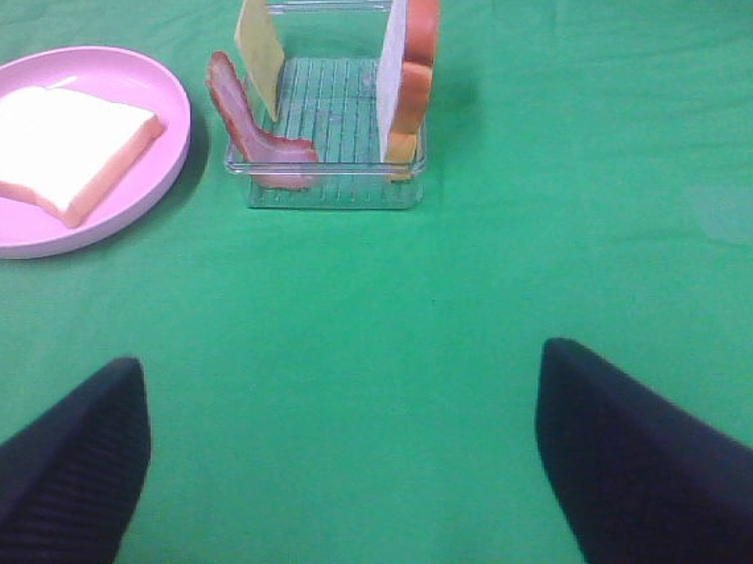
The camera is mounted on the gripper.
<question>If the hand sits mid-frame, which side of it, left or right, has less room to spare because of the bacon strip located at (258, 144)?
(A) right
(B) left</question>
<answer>B</answer>
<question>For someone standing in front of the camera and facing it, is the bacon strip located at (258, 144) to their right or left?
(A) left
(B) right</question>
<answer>B</answer>
